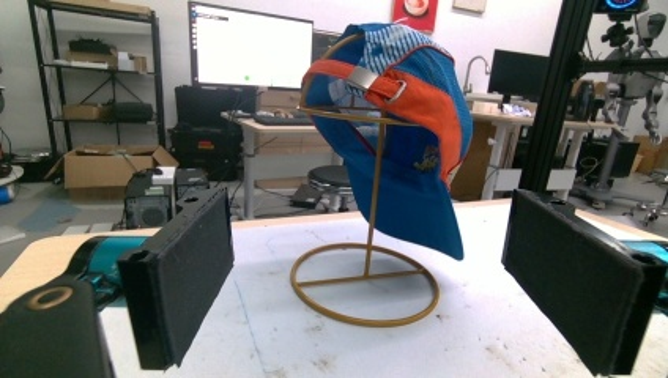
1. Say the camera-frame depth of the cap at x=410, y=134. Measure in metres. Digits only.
0.368
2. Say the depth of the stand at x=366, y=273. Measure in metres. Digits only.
0.364
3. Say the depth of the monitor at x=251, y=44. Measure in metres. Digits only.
1.648
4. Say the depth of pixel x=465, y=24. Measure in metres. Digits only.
3.427
